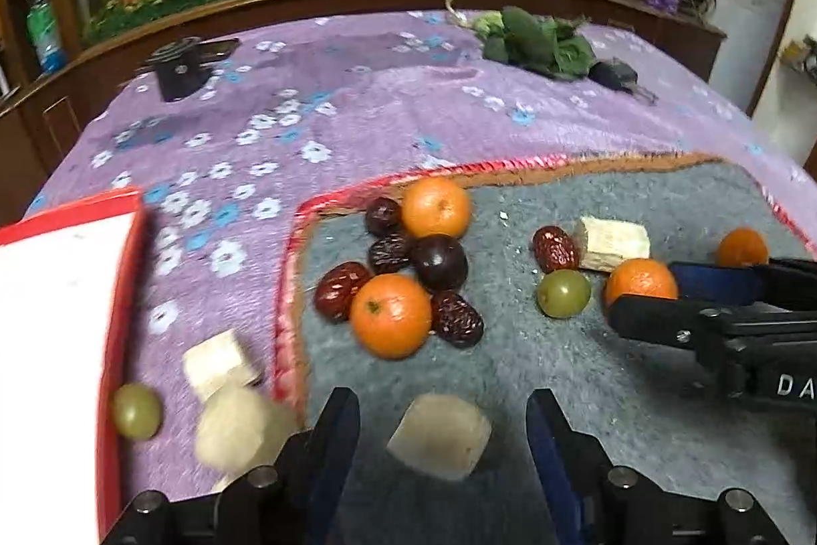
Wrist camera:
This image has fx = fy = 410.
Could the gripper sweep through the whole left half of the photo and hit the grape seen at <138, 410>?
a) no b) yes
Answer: b
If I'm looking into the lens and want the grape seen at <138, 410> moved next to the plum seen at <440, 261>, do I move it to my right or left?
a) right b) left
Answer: b
